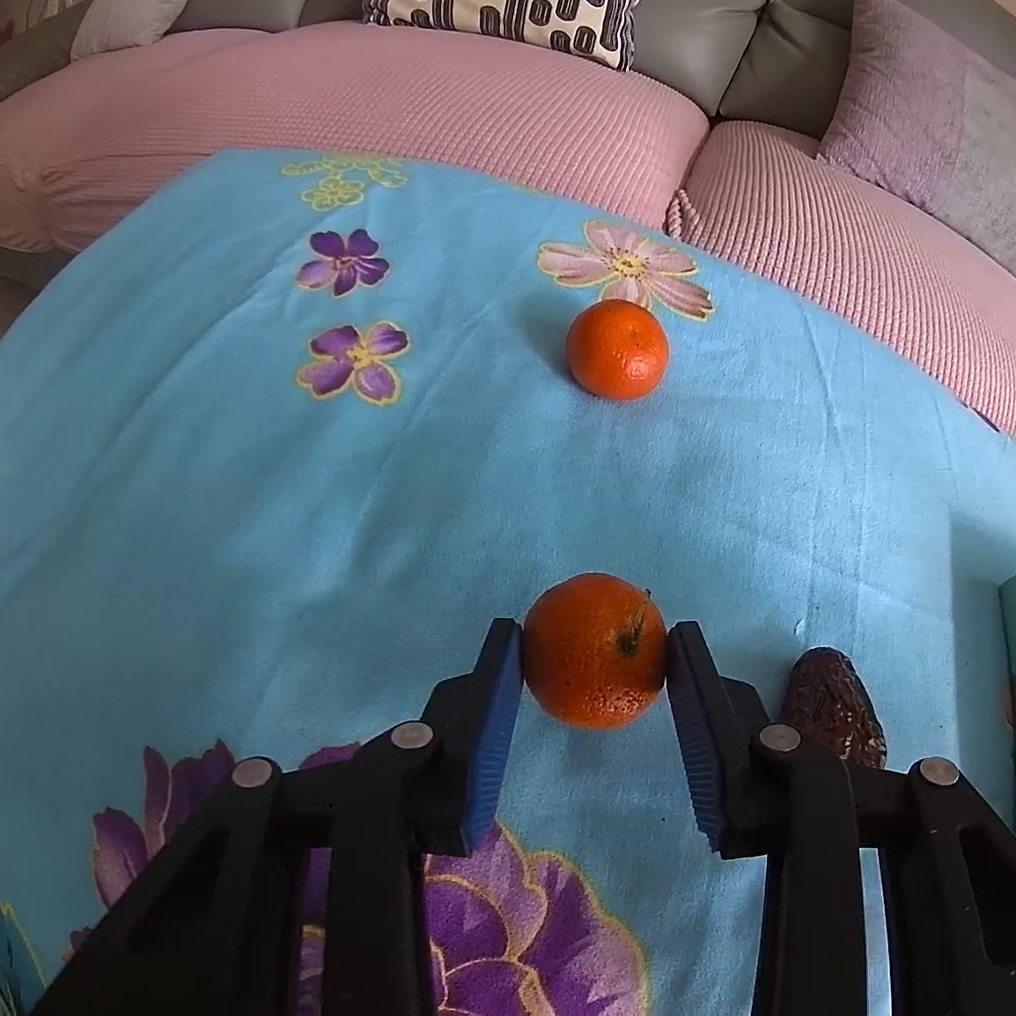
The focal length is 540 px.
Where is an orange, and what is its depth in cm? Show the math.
Position in the image: (591, 636)
Edges: (593, 572), (593, 728)
Span in the image = 728 - 572 = 156 px
Actual span ≈ 3.4 cm
Distance from the camera = focal length · actual span / span in the image = 540 · 3.4 / 156 = 11.8 cm
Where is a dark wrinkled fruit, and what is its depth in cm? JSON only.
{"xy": [826, 700], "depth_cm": 13.3}
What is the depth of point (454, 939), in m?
0.093
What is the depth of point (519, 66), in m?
0.420
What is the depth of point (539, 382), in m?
0.192
